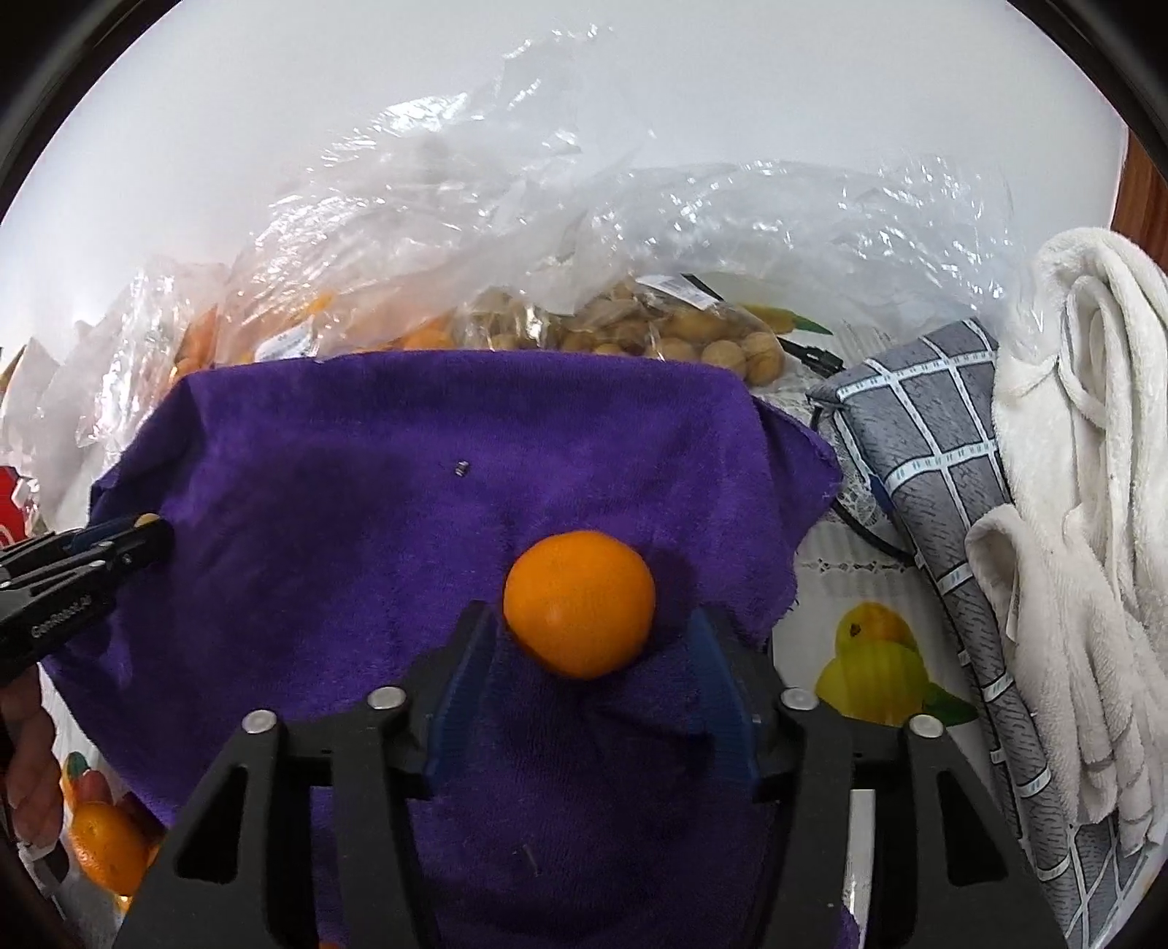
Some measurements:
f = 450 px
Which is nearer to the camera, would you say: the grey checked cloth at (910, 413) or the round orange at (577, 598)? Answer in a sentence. Weighing the grey checked cloth at (910, 413) against the round orange at (577, 598) for camera distance, the nearer is the round orange.
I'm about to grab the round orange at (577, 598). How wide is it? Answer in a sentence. The round orange at (577, 598) is roughly 4.0 centimeters across.
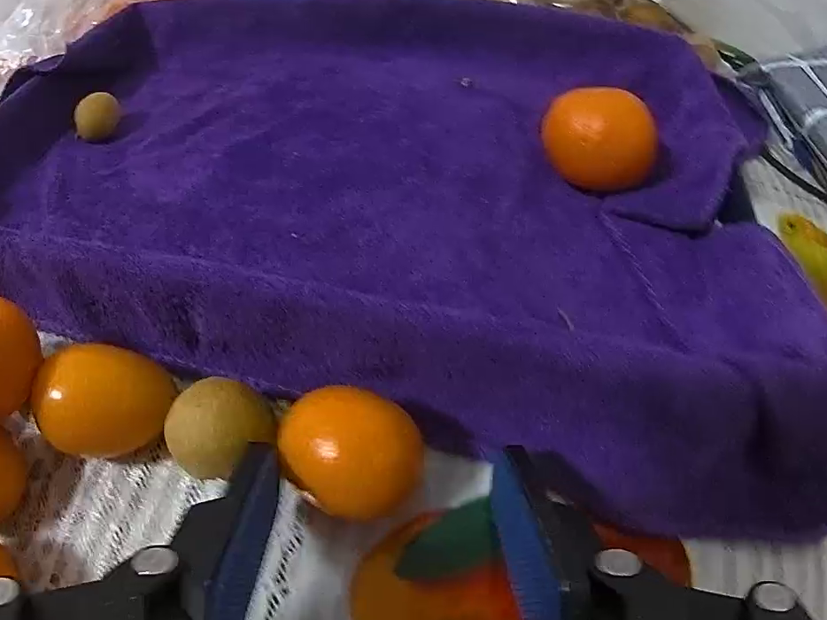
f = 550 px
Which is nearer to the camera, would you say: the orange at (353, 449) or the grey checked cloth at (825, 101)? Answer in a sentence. Weighing the orange at (353, 449) against the grey checked cloth at (825, 101) for camera distance, the nearer is the orange.
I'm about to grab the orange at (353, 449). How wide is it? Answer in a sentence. The orange at (353, 449) is roughly 3.2 centimeters across.
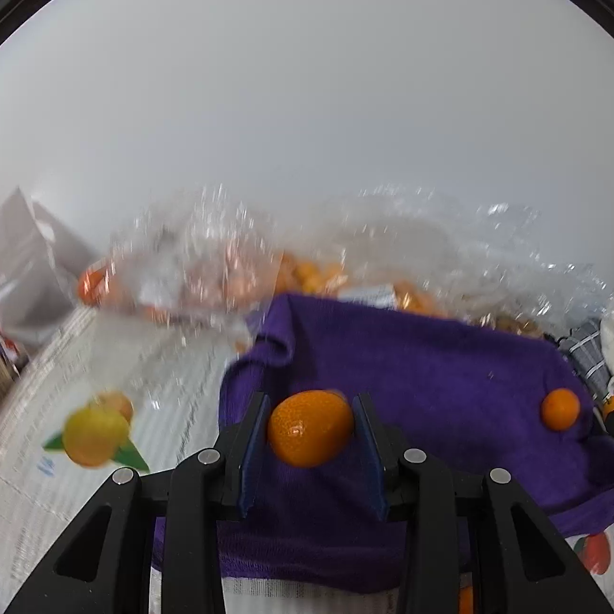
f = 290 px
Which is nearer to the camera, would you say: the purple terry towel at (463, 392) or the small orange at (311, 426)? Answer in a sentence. Weighing the purple terry towel at (463, 392) against the small orange at (311, 426) for camera distance, the nearer is the small orange.
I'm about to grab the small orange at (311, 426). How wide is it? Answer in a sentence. The small orange at (311, 426) is roughly 3.4 centimeters across.
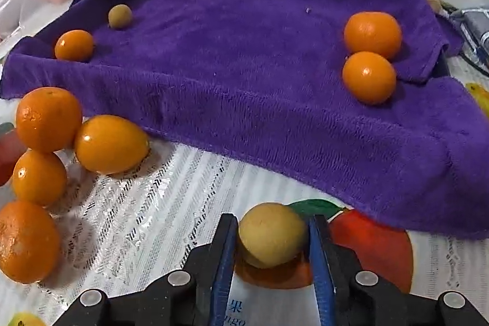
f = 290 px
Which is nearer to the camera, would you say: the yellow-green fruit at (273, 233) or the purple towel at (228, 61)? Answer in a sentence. Weighing the yellow-green fruit at (273, 233) against the purple towel at (228, 61) for camera distance, the nearer is the yellow-green fruit.
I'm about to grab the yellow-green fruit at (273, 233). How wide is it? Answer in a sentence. The yellow-green fruit at (273, 233) is roughly 2.6 centimeters across.
